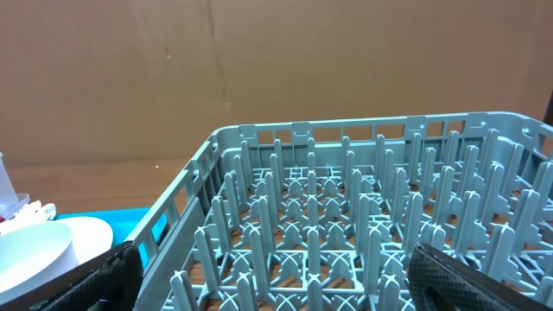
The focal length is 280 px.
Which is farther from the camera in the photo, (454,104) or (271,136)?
(454,104)

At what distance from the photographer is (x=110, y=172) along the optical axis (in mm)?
616

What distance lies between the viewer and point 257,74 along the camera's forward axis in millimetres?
563

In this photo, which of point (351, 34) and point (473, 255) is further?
point (351, 34)

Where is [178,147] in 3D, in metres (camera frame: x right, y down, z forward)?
(-0.220, -0.016, 0.644)

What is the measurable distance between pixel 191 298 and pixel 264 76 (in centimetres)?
44.0

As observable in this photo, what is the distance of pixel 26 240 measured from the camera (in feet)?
1.170

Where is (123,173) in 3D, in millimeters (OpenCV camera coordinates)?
(-328, 41, 609)

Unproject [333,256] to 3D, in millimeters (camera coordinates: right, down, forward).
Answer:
(66, 112, 308)

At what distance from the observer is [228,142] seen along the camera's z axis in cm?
48.9

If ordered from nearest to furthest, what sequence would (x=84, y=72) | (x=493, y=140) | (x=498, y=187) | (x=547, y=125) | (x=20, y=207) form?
(x=498, y=187) < (x=547, y=125) < (x=493, y=140) < (x=20, y=207) < (x=84, y=72)

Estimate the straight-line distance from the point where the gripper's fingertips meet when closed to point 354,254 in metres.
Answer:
0.251

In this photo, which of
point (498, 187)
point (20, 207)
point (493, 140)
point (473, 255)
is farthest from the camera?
point (20, 207)

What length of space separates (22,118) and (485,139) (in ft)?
3.066

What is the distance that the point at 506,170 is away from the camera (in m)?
0.412

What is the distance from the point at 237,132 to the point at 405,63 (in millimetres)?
348

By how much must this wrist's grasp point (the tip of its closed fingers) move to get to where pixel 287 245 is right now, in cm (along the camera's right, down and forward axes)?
(1.6, 7.6, 24.4)

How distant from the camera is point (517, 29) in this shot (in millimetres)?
498

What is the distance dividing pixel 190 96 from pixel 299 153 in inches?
10.62

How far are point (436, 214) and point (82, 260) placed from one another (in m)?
0.441

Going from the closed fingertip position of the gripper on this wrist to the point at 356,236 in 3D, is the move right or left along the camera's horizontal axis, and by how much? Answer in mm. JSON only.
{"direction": "right", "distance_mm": 93}

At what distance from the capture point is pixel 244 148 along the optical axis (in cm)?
48.1

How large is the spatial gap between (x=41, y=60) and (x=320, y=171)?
615 mm

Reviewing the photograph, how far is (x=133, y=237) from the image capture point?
245mm

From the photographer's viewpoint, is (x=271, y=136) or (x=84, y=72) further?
(x=84, y=72)

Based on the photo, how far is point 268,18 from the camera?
0.518 meters

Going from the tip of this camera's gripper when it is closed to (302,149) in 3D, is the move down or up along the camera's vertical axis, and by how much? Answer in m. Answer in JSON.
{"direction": "up", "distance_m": 0.043}
